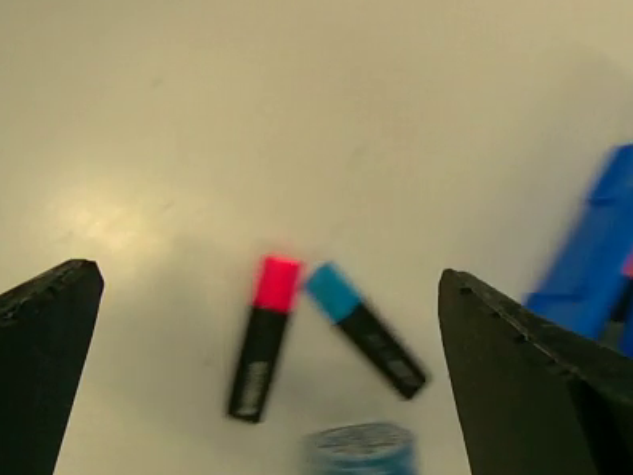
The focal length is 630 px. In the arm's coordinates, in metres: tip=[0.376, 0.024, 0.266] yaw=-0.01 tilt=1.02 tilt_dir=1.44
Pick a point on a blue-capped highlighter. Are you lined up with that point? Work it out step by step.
Blue-capped highlighter: pixel (328, 287)
Where the gripper would land, going straight down: (204, 282)
Offset right in the image ≈ 0.077 m
Offset up in the image ≈ -0.002 m
Image right, in the arm's axes = (cos(yaw), sin(yaw)) = (cos(-0.01), sin(-0.01)) = (1.000, -0.010)
Image up, in the arm's axes = (-sin(yaw), cos(yaw)) = (0.010, 1.000)
Move = offset right · image right + offset up · image up = 0.077 · (1.000, -0.010) + (-0.002) · (0.010, 1.000) = (0.077, -0.003) m
New position = tip + move = (0.376, 0.024) + (0.077, -0.003) = (0.453, 0.021) m
Length of the move = √(0.077² + (-0.003)²) = 0.077 m
Lined up (within 0.02 m)? 0.077 ≥ 0.02, so no
